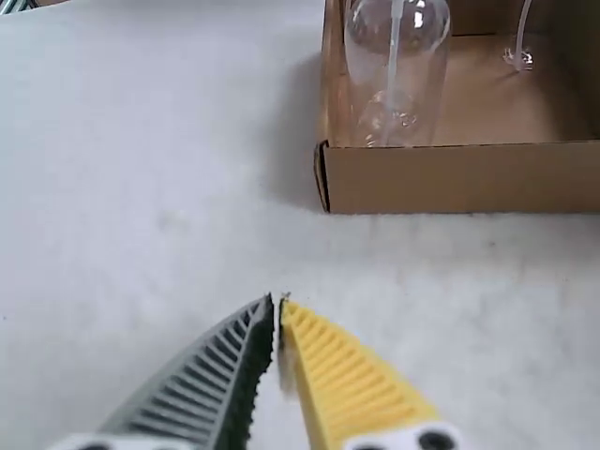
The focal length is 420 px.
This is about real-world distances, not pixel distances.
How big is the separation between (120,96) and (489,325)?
274mm

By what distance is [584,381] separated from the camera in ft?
0.540

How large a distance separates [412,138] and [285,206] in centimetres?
8.3

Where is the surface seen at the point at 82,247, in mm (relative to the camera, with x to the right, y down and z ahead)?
(-117, 11, 228)

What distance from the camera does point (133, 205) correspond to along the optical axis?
0.241m

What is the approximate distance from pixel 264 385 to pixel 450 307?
8.7cm

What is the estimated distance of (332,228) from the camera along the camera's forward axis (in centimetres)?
21.7

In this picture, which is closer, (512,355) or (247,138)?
(512,355)

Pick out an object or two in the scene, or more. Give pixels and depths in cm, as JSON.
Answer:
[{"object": "cardboard box", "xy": [458, 178], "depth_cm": 18.8}]

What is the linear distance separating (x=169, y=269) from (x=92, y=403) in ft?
0.220

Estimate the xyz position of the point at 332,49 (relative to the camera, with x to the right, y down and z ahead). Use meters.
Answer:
(0.017, -0.094, 0.224)

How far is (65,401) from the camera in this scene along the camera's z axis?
18.3 cm

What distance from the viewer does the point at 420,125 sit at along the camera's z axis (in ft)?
0.815

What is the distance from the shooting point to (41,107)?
302 mm

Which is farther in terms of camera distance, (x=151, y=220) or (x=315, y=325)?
(x=151, y=220)

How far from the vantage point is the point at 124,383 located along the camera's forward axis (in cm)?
18.4

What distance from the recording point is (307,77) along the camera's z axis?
289mm

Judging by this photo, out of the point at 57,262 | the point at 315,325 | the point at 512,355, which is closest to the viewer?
the point at 315,325
